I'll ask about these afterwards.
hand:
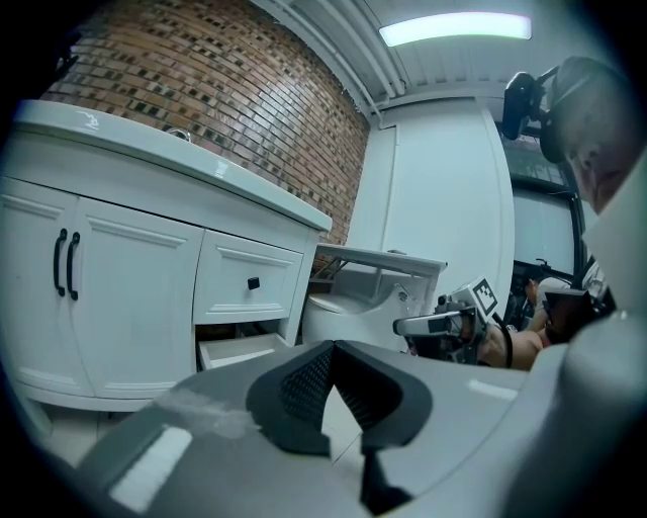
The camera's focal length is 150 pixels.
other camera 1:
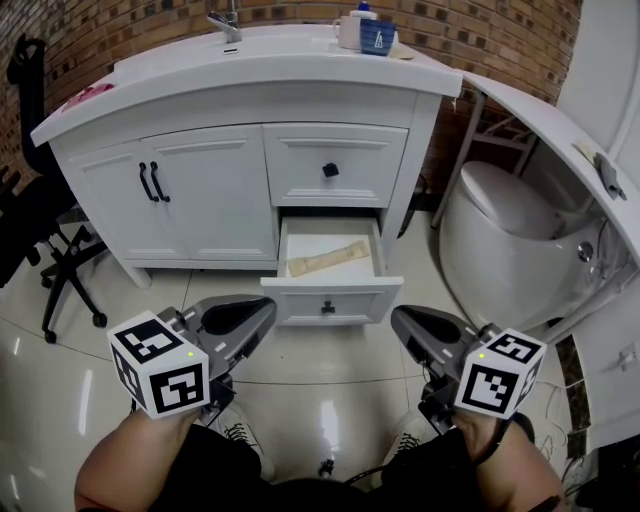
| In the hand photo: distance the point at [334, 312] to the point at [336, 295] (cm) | 29.8 |
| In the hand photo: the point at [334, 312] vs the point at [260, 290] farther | point at [334, 312] |
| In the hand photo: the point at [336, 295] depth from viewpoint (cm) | 105.0 |
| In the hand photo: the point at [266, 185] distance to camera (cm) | 32.6 |
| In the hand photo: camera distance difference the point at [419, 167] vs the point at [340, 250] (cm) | 38.4 |
